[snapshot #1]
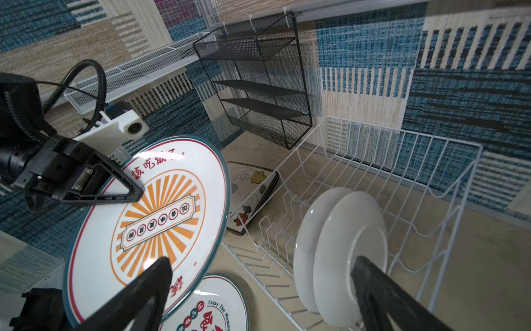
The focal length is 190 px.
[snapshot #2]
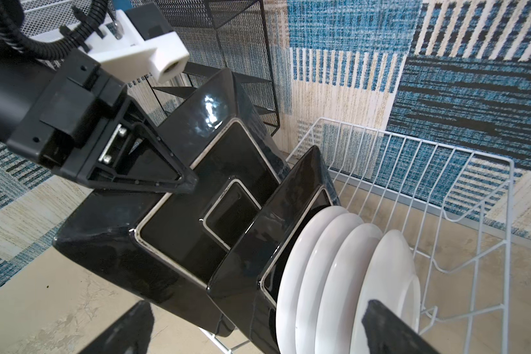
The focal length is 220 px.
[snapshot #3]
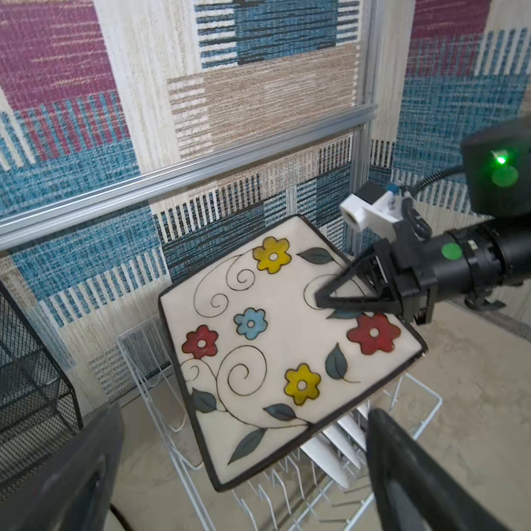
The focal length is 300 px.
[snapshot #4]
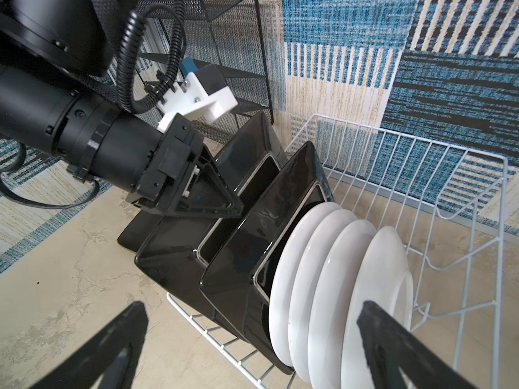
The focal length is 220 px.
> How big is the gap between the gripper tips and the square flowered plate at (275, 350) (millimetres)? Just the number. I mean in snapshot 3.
206
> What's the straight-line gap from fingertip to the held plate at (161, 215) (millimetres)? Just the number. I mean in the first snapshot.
176
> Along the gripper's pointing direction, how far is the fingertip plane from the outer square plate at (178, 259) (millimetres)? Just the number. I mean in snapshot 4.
99
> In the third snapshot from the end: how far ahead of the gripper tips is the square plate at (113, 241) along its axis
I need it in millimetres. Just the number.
77
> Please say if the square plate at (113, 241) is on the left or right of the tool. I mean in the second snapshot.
left
